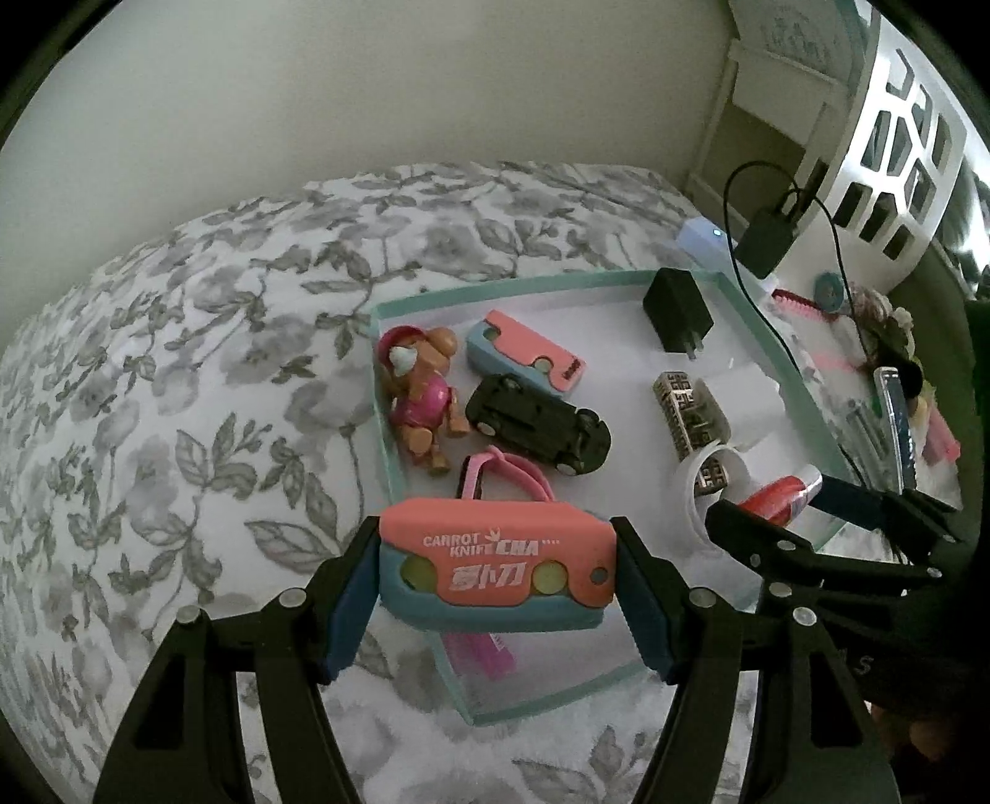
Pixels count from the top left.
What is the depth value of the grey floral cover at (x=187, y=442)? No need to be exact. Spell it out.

eight inches

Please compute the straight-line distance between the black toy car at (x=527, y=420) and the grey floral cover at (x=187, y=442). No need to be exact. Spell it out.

nine inches

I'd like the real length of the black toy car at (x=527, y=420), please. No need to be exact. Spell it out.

three inches

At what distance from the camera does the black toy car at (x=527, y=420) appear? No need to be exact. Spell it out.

seven inches

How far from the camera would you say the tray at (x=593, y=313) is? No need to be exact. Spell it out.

ten inches

